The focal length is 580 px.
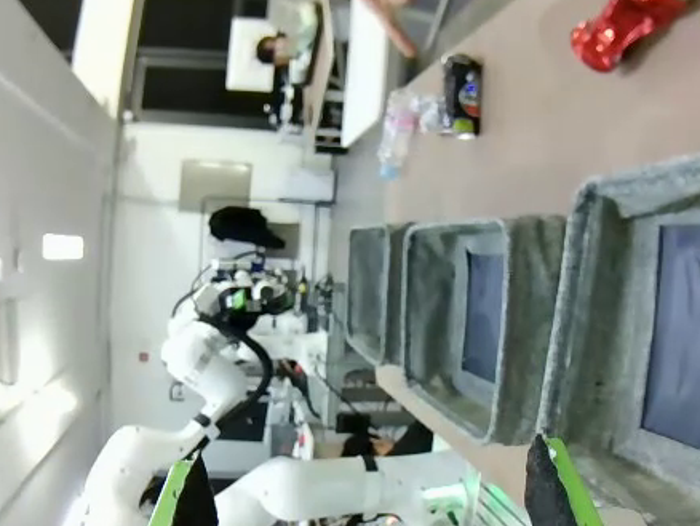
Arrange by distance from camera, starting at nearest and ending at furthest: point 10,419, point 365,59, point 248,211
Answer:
point 365,59, point 10,419, point 248,211

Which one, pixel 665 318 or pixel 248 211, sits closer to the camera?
pixel 665 318

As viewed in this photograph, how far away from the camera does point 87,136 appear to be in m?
4.887

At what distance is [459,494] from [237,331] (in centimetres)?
53.5

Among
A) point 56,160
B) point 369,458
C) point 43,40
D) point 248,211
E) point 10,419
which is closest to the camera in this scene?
point 369,458

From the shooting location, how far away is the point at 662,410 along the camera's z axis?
15.16 inches

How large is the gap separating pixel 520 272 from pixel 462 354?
0.282 m

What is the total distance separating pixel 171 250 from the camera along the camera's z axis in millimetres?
6049

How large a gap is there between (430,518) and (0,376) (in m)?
3.157

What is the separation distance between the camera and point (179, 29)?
6083 millimetres

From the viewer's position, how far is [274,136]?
6.345m

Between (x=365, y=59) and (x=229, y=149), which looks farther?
(x=229, y=149)

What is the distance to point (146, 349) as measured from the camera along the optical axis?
5.900m

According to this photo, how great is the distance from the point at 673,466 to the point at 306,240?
6.027 meters

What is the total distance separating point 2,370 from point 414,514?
124.11 inches

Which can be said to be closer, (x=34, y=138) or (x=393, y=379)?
(x=393, y=379)

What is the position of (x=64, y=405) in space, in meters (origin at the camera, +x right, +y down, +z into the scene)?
(-2.373, 1.142, 4.352)

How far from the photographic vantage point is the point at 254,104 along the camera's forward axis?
20.684 ft

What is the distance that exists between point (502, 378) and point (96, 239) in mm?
5548

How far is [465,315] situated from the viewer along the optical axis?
0.765 meters

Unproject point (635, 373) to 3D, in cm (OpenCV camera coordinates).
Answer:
(22.6, 8.4, 41.8)

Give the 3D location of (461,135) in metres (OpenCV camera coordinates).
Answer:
(0.154, -0.179, 0.793)

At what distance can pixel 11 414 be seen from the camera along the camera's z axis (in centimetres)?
324.9
